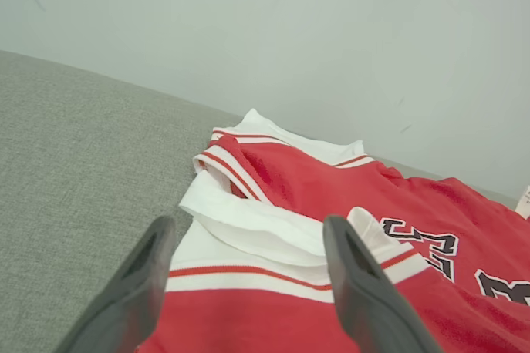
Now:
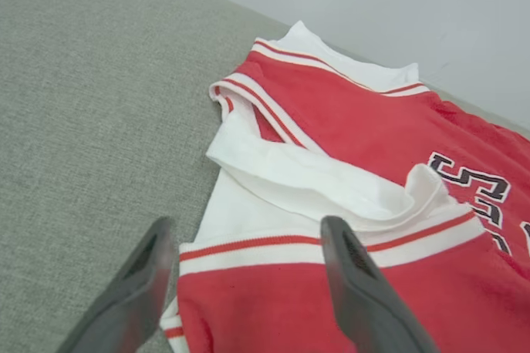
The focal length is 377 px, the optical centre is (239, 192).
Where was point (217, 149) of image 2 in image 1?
moved
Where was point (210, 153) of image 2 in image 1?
moved
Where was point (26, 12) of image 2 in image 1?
out of view
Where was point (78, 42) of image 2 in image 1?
out of view
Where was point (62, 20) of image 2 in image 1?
out of view
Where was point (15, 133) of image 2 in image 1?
out of view
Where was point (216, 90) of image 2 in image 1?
hidden
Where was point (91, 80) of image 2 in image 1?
out of view
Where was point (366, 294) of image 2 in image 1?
on the gripper
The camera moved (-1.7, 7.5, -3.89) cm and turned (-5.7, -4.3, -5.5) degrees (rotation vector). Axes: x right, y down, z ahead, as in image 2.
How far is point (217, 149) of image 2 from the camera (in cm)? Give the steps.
In image 1: it moved, so can't triangulate
Depth by eye ≈ 17.5 cm
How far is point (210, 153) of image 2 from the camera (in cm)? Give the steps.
In image 1: it moved, so can't triangulate
Depth by eye ≈ 17.3 cm
